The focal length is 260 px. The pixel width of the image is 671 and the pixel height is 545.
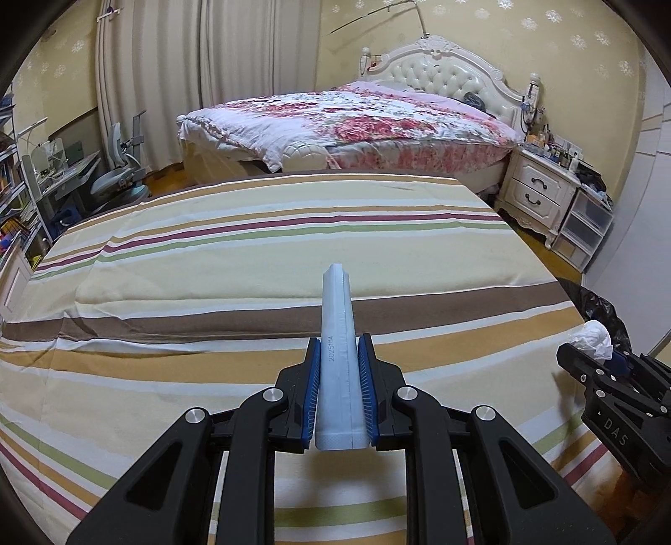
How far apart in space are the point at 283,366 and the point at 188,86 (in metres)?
2.802

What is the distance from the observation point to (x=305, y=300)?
0.189m

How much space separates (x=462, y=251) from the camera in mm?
238

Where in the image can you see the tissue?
(596, 338)

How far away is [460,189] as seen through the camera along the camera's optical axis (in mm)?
353

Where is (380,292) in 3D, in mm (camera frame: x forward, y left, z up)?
(197, -32, -8)

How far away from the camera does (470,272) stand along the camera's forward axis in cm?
21.7

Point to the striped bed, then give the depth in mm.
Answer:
(210, 260), 218 mm

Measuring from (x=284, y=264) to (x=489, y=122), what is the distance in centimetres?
166.4

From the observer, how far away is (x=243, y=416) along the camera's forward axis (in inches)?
2.51

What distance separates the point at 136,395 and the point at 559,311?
14.34 inches

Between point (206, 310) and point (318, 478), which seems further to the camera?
point (206, 310)

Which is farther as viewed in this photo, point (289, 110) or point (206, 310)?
point (289, 110)

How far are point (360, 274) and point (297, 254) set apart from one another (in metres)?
0.059

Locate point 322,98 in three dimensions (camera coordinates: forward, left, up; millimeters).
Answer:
(1264, 99, 1104)

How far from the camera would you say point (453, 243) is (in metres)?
0.247

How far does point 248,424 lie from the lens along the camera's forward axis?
61 mm

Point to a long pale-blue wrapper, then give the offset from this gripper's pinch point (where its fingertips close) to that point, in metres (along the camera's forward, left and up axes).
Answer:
[336, 336], offset (-0.012, 0.001, 0.010)

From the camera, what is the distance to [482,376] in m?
0.145
